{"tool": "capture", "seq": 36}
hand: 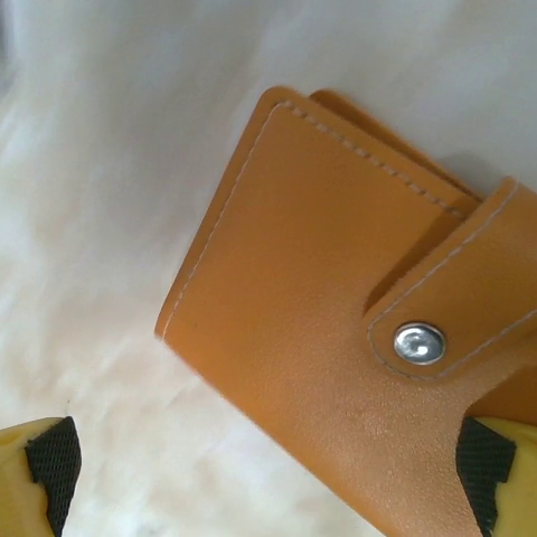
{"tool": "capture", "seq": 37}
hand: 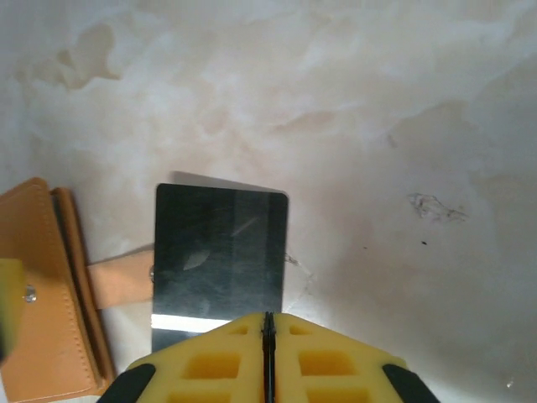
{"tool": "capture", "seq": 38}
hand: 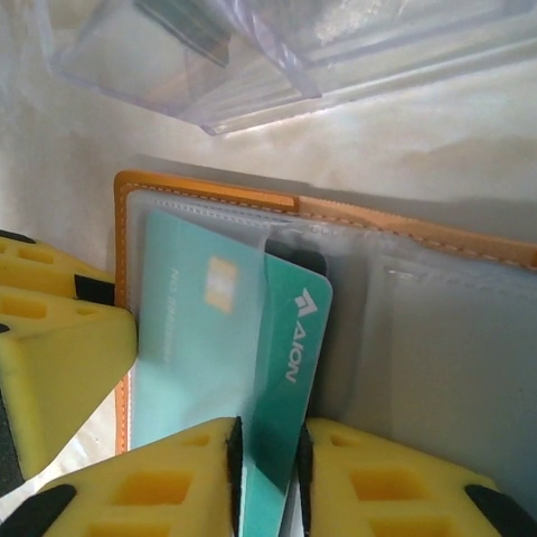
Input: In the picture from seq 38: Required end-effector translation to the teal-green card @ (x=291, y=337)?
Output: 0.4 centimeters to the right / 2.5 centimeters up / 0.2 centimeters forward.
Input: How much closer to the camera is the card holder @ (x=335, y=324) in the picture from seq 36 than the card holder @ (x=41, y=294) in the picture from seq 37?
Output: 5.6 centimeters.
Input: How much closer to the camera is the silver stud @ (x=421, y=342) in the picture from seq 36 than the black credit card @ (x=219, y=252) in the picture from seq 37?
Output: 3.3 centimeters.
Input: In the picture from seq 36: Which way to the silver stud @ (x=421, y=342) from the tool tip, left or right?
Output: Right.
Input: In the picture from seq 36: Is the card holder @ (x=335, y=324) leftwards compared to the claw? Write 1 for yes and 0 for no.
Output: 0
